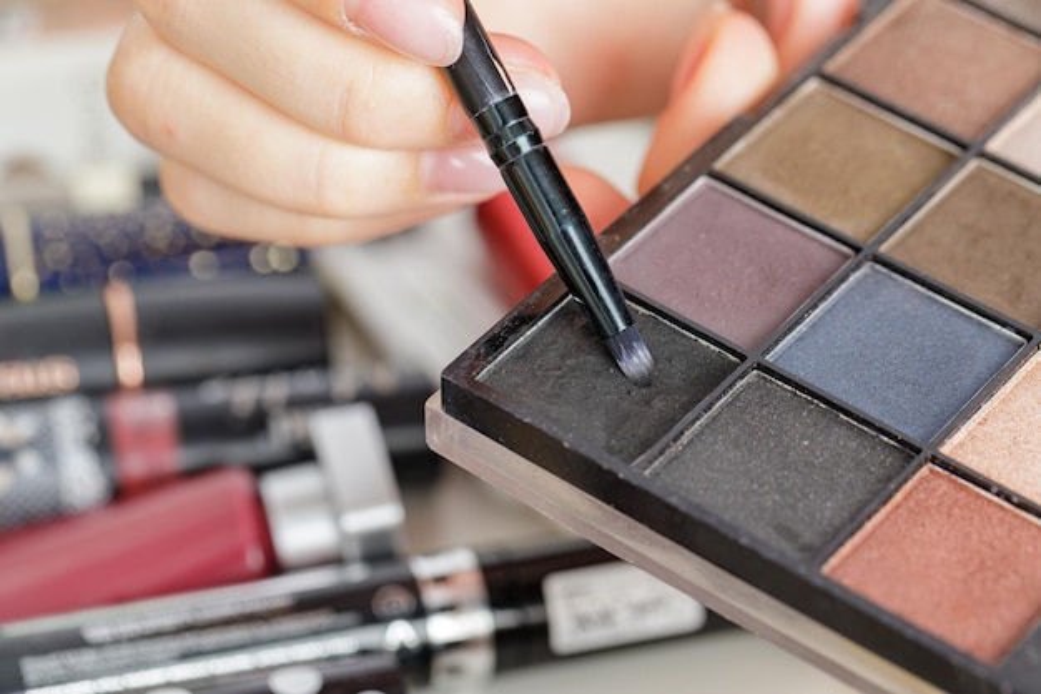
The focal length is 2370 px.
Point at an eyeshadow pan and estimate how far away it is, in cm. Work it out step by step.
Location: (597, 383)
Edge pixels: (481, 380), (717, 383)
Size in the image = sqrt((717 - 481)^2 + (383 - 380)^2) = 236 px
Actual size ≈ 2.3 cm
Depth = focal length * actual size / size in the image = 2370 * 2.3 / 236 = 23.1 cm
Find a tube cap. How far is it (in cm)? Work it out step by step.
Location: (336, 495)
Edge pixels: (311, 565), (368, 403)
Size in the image = sqrt((368 - 311)^2 + (565 - 403)^2) = 172 px
Actual size ≈ 2.3 cm
Depth = focal length * actual size / size in the image = 2370 * 2.3 / 172 = 31.7 cm
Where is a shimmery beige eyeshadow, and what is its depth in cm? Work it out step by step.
Location: (837, 160)
Edge pixels: (730, 150), (940, 173)
Size in the image = sqrt((940 - 730)^2 + (173 - 150)^2) = 211 px
Actual size ≈ 2.3 cm
Depth = focal length * actual size / size in the image = 2370 * 2.3 / 211 = 25.8 cm
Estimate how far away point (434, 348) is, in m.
0.351
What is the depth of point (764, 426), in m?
0.227
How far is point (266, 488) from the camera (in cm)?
32.3
